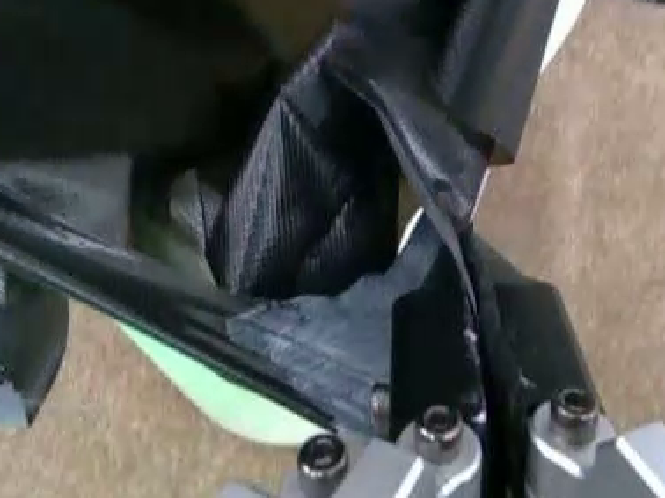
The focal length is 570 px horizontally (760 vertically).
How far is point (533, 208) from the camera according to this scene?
441 millimetres

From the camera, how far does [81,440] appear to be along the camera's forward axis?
0.38 metres

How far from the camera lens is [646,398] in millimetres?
382

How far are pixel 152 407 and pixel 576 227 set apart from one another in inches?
12.78

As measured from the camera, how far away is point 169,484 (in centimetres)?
37.1

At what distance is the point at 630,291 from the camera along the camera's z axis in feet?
1.35

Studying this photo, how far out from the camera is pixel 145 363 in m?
0.40

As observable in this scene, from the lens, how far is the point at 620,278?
416 mm

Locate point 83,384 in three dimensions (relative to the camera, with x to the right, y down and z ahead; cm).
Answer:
(-16.2, 6.7, 39.8)

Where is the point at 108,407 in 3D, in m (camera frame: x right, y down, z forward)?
(-0.144, 0.078, 0.391)

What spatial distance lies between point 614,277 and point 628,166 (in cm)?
8.2

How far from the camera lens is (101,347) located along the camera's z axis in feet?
1.33

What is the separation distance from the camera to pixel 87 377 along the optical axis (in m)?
0.40

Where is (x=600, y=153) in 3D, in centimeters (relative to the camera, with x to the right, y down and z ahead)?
(22.4, -6.0, 45.7)

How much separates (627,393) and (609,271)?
73 mm
